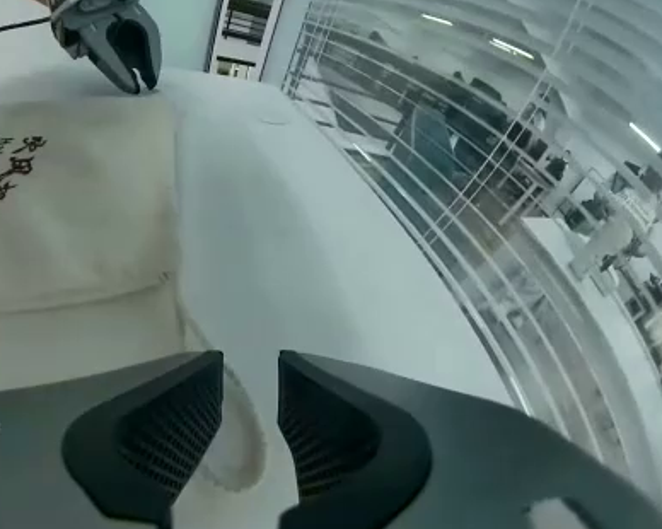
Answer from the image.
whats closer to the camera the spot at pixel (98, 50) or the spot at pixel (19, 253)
The spot at pixel (19, 253).
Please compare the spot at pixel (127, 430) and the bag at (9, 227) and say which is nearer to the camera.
The spot at pixel (127, 430).
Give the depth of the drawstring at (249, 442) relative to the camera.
10.8 cm.
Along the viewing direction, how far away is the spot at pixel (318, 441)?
9.0 cm.
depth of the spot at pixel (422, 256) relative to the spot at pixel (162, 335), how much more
14.9 cm.
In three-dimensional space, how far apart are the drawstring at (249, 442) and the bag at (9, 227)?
19.6 cm.
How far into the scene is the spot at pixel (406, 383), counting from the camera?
8.8 cm.
